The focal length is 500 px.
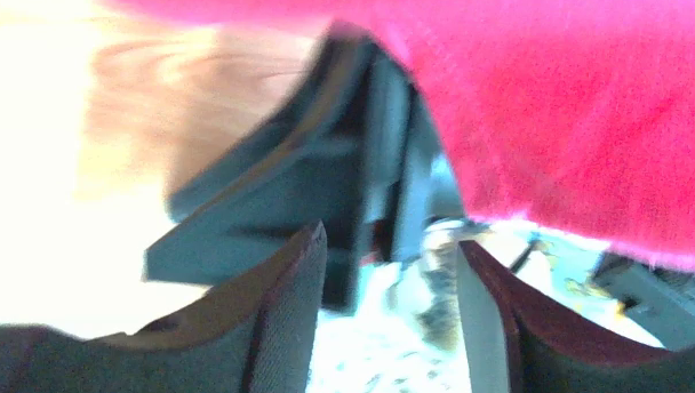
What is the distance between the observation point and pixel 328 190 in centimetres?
17.6

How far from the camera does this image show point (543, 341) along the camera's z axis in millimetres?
69

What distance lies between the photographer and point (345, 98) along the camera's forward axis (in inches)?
6.27

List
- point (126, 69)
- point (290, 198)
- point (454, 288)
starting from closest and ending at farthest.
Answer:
point (290, 198), point (126, 69), point (454, 288)

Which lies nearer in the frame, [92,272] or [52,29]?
[52,29]

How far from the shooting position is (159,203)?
22.7 centimetres

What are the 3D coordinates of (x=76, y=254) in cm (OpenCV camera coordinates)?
(-10.8, 2.3, 20.7)

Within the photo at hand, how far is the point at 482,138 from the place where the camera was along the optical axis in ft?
0.475

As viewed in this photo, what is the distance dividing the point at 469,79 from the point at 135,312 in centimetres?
18.1

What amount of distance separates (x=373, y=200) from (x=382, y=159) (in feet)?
0.052

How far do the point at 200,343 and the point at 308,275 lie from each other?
5.8 centimetres

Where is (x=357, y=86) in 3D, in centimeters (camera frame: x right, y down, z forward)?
(0.3, -3.5, 15.7)

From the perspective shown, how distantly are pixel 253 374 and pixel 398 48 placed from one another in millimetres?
100

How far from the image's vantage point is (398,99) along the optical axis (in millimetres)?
154

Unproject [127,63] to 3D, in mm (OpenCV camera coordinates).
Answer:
(-88, -54, 204)

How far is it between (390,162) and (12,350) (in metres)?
0.134

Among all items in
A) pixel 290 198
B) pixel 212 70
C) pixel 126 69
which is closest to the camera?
pixel 290 198

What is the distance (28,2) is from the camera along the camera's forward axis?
177mm

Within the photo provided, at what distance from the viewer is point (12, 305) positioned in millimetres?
196

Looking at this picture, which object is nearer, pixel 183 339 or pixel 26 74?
pixel 183 339

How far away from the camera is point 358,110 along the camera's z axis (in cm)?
15.9

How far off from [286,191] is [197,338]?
0.358 ft

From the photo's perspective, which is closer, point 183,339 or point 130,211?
point 183,339
